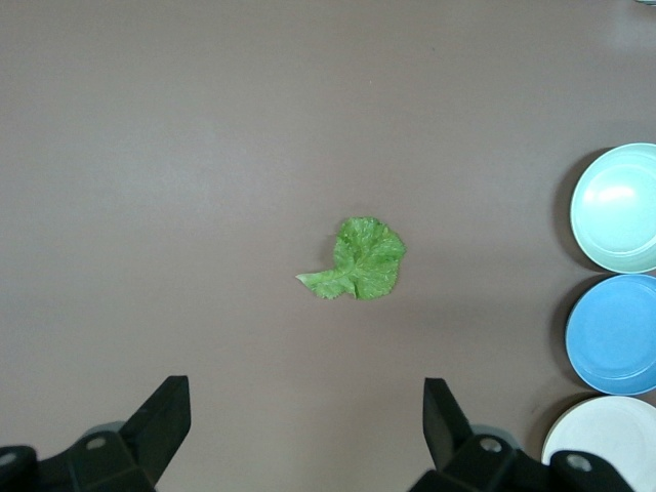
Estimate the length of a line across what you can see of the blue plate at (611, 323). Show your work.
Actual size ≈ 19.1 cm
Edges: (610, 278), (610, 394)
Size in the image = 394 − 278 = 116 px
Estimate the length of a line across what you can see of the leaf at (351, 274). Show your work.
Actual size ≈ 14.6 cm
Edges: (330, 299), (391, 229)
Size in the image = √((391 − 330)² + (299 − 229)²) = 93 px
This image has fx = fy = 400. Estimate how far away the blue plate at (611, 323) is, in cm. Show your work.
Distance from the camera = focal length × actual size / size in the image = 400 × 19.1 / 116 = 65.9 cm
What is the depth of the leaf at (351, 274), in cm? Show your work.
Distance from the camera = focal length × actual size / size in the image = 400 × 14.6 / 93 = 62.8 cm
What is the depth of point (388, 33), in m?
0.596
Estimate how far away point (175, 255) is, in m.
0.627
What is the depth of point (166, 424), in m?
0.131
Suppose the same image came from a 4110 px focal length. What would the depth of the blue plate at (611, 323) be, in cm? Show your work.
Distance from the camera = focal length × actual size / size in the image = 4110 × 19.1 / 116 = 676.7 cm
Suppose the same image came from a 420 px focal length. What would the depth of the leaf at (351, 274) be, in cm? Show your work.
Distance from the camera = focal length × actual size / size in the image = 420 × 14.6 / 93 = 65.9 cm
